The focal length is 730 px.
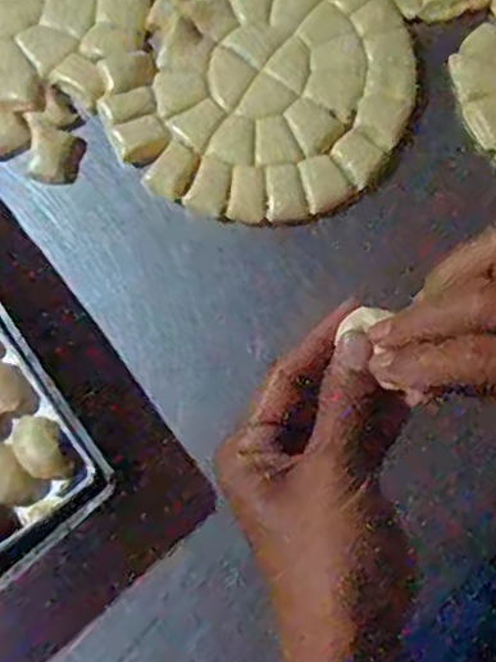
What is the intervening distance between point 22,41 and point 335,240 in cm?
29.9

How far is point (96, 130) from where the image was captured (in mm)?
577

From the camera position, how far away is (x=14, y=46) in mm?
590

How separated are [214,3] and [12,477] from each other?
0.39 meters

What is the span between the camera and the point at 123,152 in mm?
574

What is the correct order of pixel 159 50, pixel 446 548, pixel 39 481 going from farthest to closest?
1. pixel 159 50
2. pixel 39 481
3. pixel 446 548

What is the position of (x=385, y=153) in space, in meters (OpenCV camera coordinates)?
(0.107, -0.139, 0.557)

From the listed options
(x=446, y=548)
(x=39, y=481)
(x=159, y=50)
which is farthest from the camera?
(x=159, y=50)

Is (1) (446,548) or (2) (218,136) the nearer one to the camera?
(1) (446,548)

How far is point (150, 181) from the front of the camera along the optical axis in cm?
56.9

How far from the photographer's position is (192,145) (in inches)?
22.35

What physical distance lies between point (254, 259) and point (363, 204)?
0.307 feet

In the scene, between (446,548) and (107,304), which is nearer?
(446,548)

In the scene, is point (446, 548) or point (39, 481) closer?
point (446, 548)

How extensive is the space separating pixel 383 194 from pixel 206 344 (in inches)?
6.94

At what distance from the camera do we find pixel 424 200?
0.55 m

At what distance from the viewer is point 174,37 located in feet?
1.91

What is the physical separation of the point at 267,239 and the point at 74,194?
0.504 feet

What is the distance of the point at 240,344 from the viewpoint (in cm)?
54.0

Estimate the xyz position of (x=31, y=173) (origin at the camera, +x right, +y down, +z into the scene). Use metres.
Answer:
(-0.165, -0.122, 0.575)

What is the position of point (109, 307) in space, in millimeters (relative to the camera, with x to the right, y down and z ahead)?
(-101, -19, 558)

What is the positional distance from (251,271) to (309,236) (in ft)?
0.17

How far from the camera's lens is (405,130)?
560mm
